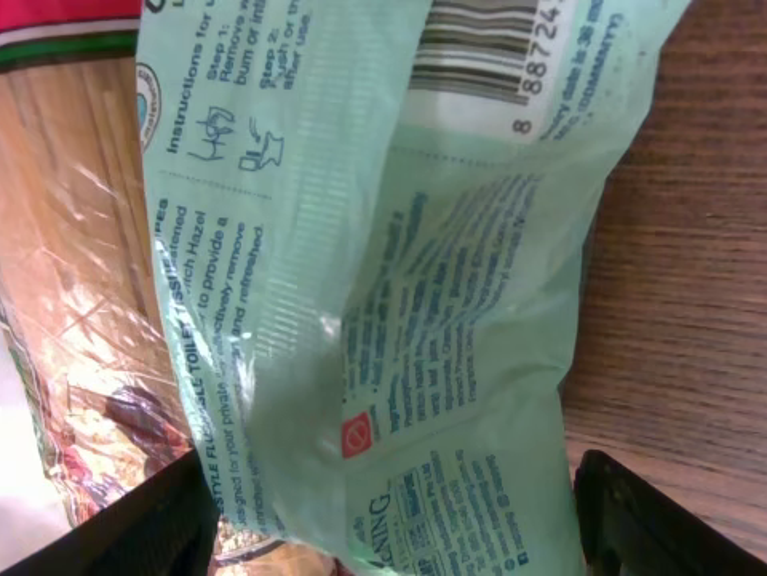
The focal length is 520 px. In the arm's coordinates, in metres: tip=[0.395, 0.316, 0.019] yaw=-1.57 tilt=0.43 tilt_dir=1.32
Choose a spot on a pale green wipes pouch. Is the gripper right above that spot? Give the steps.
Pale green wipes pouch: at (400, 320)
Going straight down, the gripper lands at: (393, 476)
Offset right in the picture: about 0.006 m
Offset up in the picture: about 0.036 m
Picture right, in the arm's axes = (cos(yaw), sin(yaw)) = (cos(-1.57), sin(-1.57)) = (0.001, -1.000)
Picture up, in the arm's axes = (-sin(yaw), cos(yaw)) = (1.000, 0.001)
Move = offset right * picture right + offset up * picture up = 0.006 * (0.001, -1.000) + 0.036 * (1.000, 0.001) = (0.036, -0.006) m
Goal = tip + move = (0.395, 0.316) + (0.036, -0.006) = (0.431, 0.310) m
Length of the move = sqrt(0.036^2 + (-0.006)^2) = 0.036 m
Lined up (within 0.02 m)? 0.036 >= 0.02, so no
